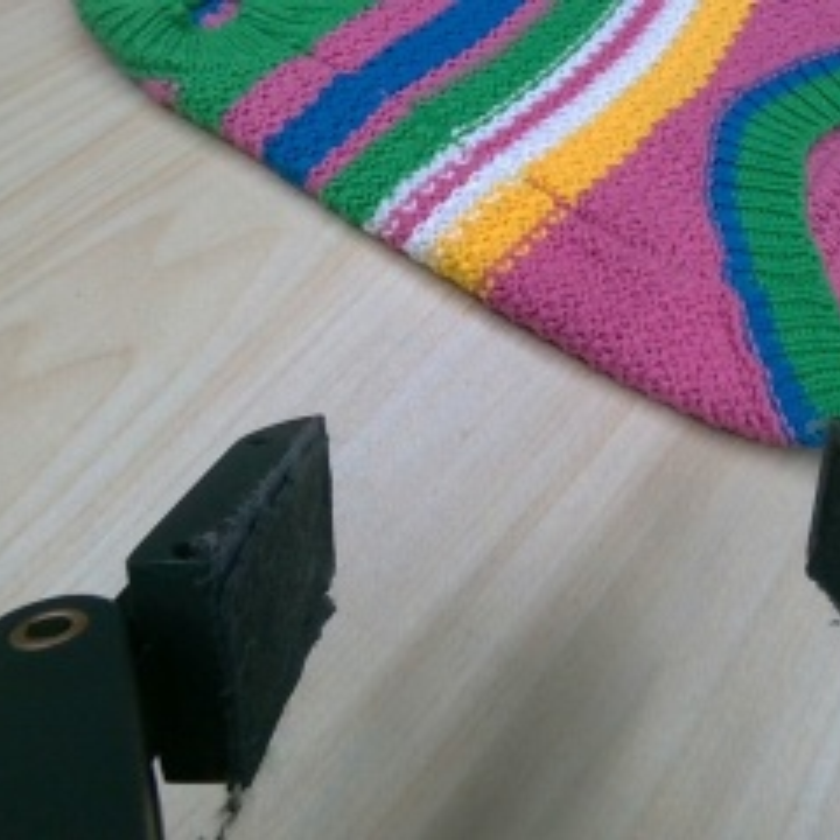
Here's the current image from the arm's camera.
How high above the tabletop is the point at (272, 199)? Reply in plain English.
The point at (272, 199) is 0 mm above the tabletop.
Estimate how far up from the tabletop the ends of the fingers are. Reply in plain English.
The tool tip's height over the tabletop is 34 mm.
